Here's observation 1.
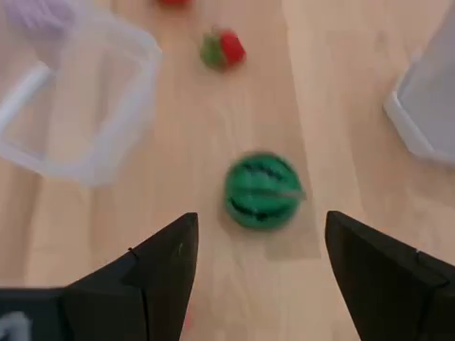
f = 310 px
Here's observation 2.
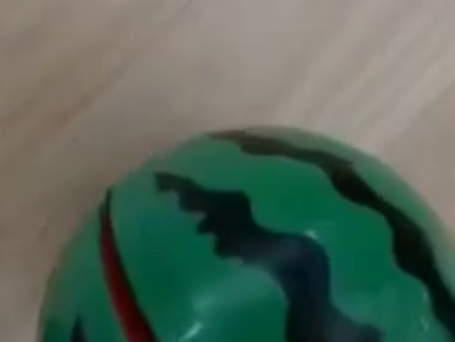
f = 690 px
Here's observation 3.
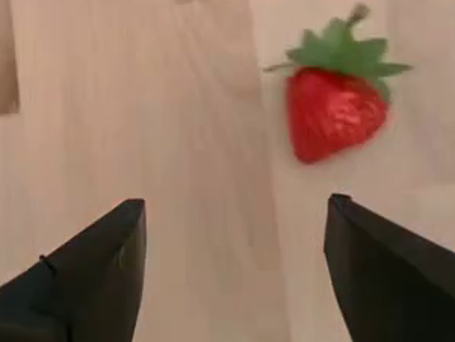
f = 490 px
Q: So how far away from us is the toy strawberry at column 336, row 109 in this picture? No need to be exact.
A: It's 147 mm away.
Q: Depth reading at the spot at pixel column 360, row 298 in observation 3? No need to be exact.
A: I'd estimate 91 mm.
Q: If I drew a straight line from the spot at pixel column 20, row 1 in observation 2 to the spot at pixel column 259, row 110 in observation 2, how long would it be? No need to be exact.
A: The distance is about 46 mm.
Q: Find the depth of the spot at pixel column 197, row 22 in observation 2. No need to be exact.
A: The spot at pixel column 197, row 22 in observation 2 sits about 124 mm away.
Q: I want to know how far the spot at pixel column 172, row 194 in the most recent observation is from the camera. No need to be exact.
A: Depth: 175 mm.
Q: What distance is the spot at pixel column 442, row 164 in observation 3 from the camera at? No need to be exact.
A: It's roughly 166 mm from the lens.
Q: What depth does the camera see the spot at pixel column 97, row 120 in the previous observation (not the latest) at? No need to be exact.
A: It's about 120 mm away.
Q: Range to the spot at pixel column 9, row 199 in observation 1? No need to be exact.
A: Maybe 245 mm.
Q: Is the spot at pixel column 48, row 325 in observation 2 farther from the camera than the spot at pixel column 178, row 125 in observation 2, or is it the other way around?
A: The spot at pixel column 178, row 125 in observation 2 is the farther one.
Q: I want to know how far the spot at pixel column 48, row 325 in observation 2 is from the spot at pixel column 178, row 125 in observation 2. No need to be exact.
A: Around 47 mm, point to point.
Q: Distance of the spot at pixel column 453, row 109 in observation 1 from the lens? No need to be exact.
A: Maybe 241 mm.
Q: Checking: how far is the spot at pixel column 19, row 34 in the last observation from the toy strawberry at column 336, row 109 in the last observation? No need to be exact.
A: Just about 123 mm.
